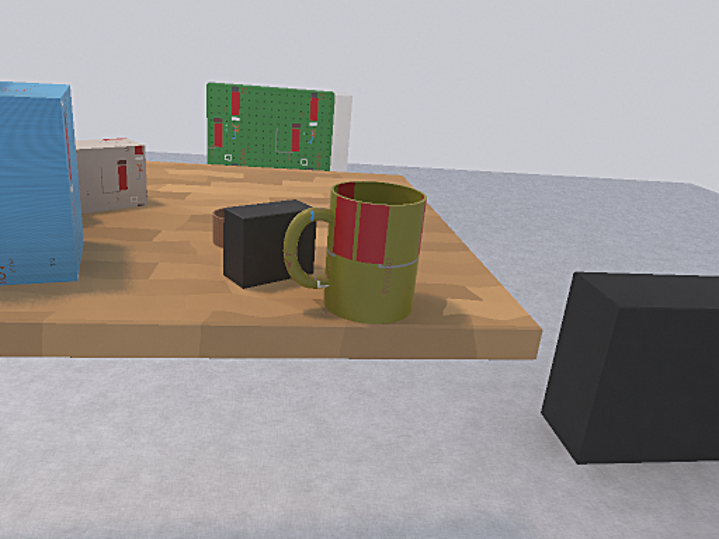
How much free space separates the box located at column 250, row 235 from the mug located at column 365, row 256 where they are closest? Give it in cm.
about 3.6 cm
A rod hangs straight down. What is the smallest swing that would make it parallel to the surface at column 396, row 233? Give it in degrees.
about 0°
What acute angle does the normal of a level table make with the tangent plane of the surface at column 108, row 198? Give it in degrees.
about 0°
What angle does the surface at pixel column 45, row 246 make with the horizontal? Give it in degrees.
about 90°
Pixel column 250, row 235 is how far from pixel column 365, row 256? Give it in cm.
about 10.2 cm
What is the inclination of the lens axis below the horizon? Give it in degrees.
about 21°
